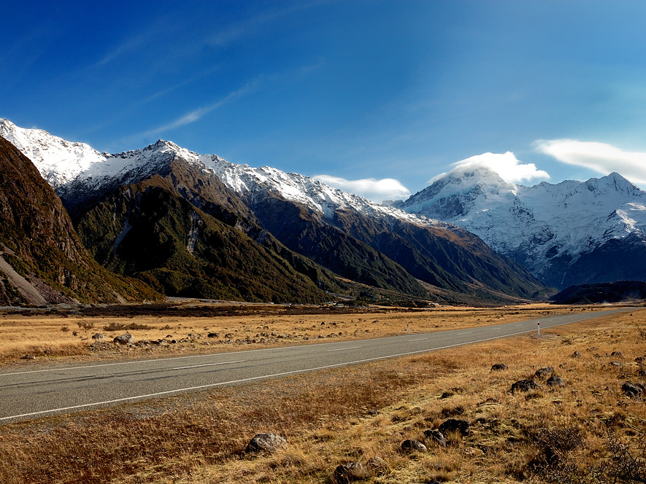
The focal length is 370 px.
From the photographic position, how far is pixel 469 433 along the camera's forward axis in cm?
817

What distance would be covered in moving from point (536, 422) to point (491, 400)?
2322 mm

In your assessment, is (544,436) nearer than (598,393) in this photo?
Yes

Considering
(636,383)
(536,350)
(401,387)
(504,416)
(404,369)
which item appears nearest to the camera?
(504,416)

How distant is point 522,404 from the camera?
9.95m

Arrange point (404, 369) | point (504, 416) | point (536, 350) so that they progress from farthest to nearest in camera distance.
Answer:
point (536, 350)
point (404, 369)
point (504, 416)

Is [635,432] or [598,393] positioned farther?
[598,393]

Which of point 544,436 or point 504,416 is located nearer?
point 544,436

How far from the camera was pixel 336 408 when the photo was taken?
11.0 metres

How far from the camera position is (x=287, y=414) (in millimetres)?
10524

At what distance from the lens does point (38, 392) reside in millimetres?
13052

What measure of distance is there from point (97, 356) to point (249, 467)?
62.9 ft

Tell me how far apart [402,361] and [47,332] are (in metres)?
37.7

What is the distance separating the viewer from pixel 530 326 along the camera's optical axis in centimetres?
4735

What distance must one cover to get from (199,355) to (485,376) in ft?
53.5

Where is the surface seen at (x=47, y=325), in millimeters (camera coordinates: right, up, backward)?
(-37222, -11412, -50940)

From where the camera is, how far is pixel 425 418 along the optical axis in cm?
958

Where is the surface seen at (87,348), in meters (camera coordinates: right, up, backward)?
(-15.20, -6.96, -24.29)

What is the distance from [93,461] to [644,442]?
10.8 meters

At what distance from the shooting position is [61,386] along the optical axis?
45.9ft

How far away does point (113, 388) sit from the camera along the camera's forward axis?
44.9 feet

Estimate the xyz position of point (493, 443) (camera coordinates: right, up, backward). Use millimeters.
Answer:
(3448, -4107, -7464)

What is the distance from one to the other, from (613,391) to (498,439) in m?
5.65
